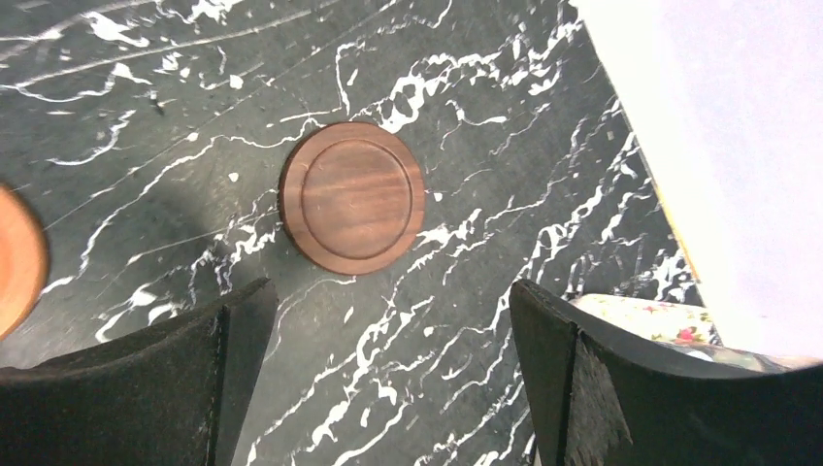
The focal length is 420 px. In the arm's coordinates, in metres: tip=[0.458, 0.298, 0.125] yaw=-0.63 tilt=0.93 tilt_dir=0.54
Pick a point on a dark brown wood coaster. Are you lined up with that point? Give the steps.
Dark brown wood coaster: pixel (352, 189)
Going straight down, the gripper lands at: (314, 262)
Gap right in the image ~ 0.023 m
Gap up in the image ~ 0.041 m
Image right, in the arm's axes = (cos(yaw), sin(yaw)) = (cos(-0.63), sin(-0.63)) = (0.808, -0.589)
Image up, in the arm's axes = (-sin(yaw), cos(yaw)) = (0.589, 0.808)
Move = gap right * image right + gap up * image up = 0.023 * (0.808, -0.589) + 0.041 * (0.589, 0.808) = (0.043, 0.020) m
New position = tip + move = (0.458, 0.298) + (0.043, 0.020) = (0.501, 0.318) m
Distance to move = sqrt(0.043**2 + 0.020**2) = 0.047 m
Lined up (within 0.02 m)? 0.047 >= 0.02, so no
